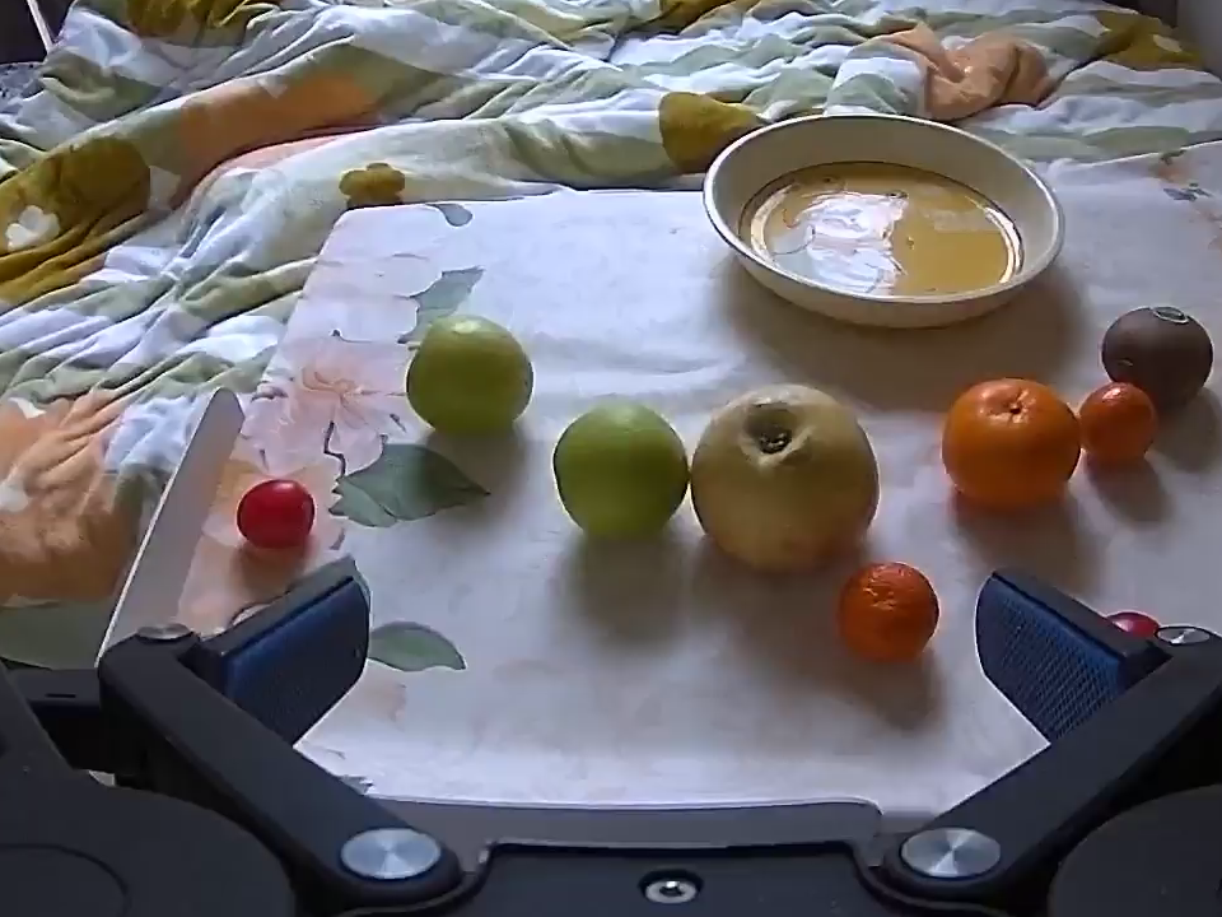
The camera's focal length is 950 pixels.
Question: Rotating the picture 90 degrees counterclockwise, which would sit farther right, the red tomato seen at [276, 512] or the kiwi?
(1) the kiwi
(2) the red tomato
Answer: 2

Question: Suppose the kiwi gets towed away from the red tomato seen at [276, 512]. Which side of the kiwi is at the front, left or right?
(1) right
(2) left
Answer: 1

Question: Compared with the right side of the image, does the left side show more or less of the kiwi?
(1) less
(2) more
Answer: 1

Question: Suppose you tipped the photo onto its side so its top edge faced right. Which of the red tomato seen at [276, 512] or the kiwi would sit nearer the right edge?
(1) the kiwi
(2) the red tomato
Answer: 1

